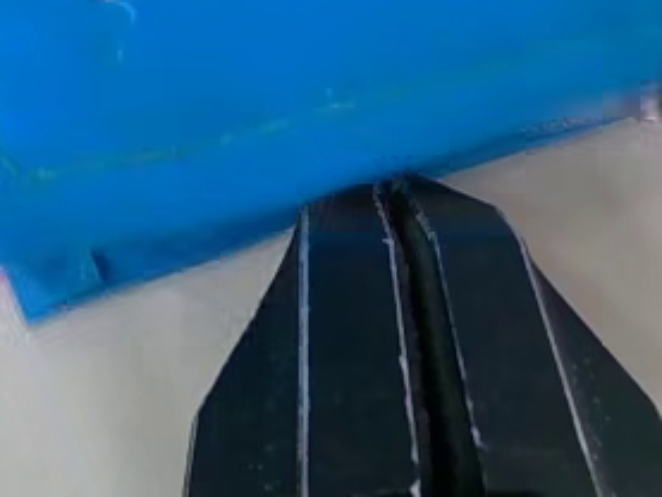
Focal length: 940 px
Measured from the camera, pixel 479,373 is 6.6cm away.
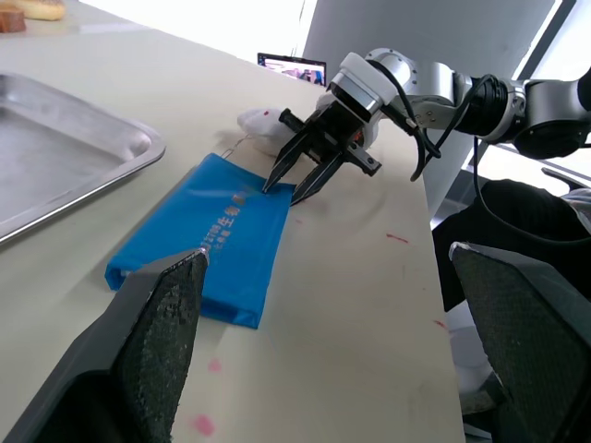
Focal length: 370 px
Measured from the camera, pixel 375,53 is 35.8cm away.
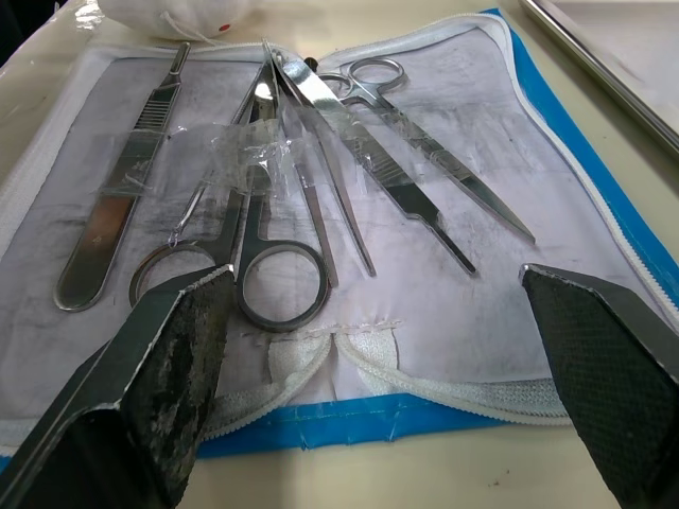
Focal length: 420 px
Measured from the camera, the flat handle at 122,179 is 13.1cm away.
